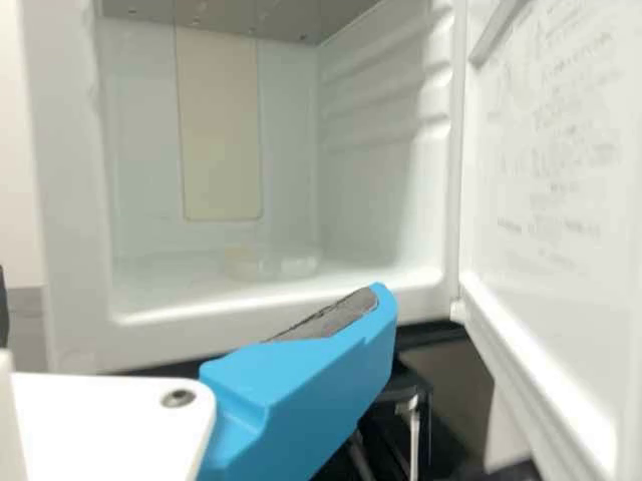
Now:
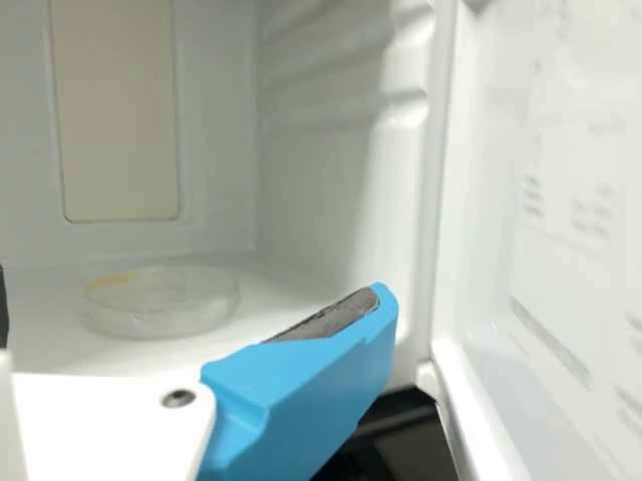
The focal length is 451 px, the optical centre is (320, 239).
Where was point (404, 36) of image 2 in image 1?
[432, 80]
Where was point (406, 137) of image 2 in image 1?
[436, 146]
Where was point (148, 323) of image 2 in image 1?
[269, 271]
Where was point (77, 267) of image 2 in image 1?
[191, 254]
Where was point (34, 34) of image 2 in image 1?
[163, 86]
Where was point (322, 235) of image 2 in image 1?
[375, 223]
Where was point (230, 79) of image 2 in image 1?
[298, 113]
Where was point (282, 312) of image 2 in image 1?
[351, 272]
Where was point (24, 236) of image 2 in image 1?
[153, 232]
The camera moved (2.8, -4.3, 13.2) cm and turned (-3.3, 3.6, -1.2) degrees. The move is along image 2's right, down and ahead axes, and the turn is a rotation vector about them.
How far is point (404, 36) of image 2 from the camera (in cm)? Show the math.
Match in image 1: (432, 80)
Lens distortion: small
Corrected for the turn = (432, 80) rotated by (3.3, -3.6, 1.2) degrees = (408, 55)
Parallax in y = 55 - 36 = 19 px
Pixels from centre = 55 - 239 = -184 px
Depth = (focal length * move down - pixels from centre * move ahead) / parallax = (451 * (-4.3) - (-184) * 13.2) / 19 = (-1939.3 - (-2428.8)) / 19 = 489.5 / 19 = 25.8 cm
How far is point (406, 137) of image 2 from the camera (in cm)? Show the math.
Match in image 1: (436, 146)
Lens distortion: small
Corrected for the turn = (436, 146) rotated by (3.3, -3.6, 1.2) degrees = (410, 122)
Parallax in y = 122 - 137 = -15 px
Pixels from centre = 122 - 239 = -117 px
Depth = (focal length * move down - pixels from centre * move ahead) / parallax = (451 * (-4.3) - (-117) * 13.2) / (-15) = (-1939.3 - (-1544.4)) / (-15) = -394.9 / (-15) = 26.3 cm
